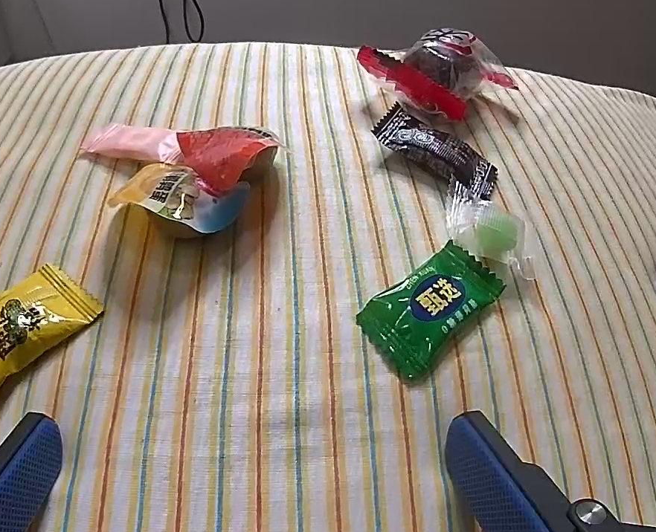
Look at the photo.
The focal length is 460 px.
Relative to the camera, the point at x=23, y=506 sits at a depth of 7cm.
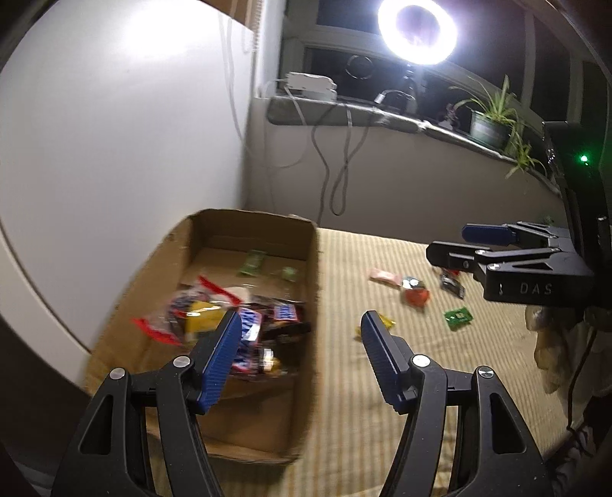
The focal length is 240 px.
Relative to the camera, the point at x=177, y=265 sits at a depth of 26cm.
